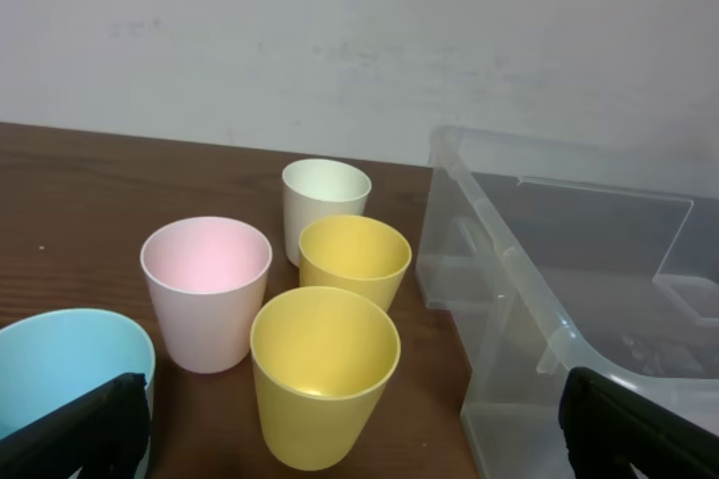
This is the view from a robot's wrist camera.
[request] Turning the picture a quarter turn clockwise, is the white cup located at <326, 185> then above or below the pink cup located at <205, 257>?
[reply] Below.
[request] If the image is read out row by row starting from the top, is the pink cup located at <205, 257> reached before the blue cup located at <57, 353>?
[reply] Yes.
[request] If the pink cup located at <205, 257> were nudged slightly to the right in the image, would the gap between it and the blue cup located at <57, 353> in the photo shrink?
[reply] No.
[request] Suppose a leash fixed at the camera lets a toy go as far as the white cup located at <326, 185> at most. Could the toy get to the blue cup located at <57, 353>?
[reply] Yes.
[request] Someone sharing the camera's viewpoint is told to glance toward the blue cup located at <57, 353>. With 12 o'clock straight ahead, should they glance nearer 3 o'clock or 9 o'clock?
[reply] 9 o'clock.
